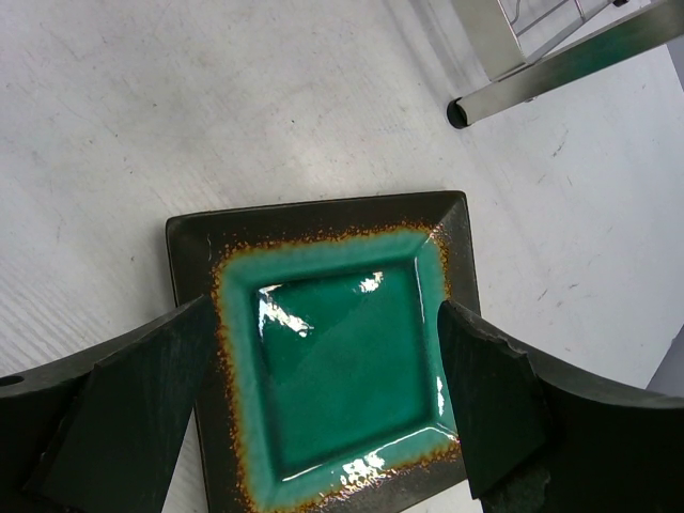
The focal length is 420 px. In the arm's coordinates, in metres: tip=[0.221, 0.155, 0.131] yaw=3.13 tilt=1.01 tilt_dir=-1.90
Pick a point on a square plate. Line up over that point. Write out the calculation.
Square plate: pixel (324, 405)
Spot straight below the gripper: (251, 298)
Offset right in the picture ≈ 0.049 m
Offset up in the picture ≈ -0.068 m
Picture right, in the arm's axes = (cos(yaw), sin(yaw)) = (cos(3.13), sin(3.13)) = (-1.000, 0.012)
Picture up, in the arm's axes = (-sin(yaw), cos(yaw)) = (-0.012, -1.000)
Move = offset right × picture right + offset up × picture up = 0.049 × (-1.000, 0.012) + (-0.068) × (-0.012, -1.000) = (-0.048, 0.069) m
Target = tip + move = (0.221, 0.155) + (-0.048, 0.069) = (0.173, 0.224) m
Length of the move = √((-0.048)² + 0.069²) = 0.084 m
Lined up before moving (within 0.02 m)? 0.084 ≥ 0.02, so no
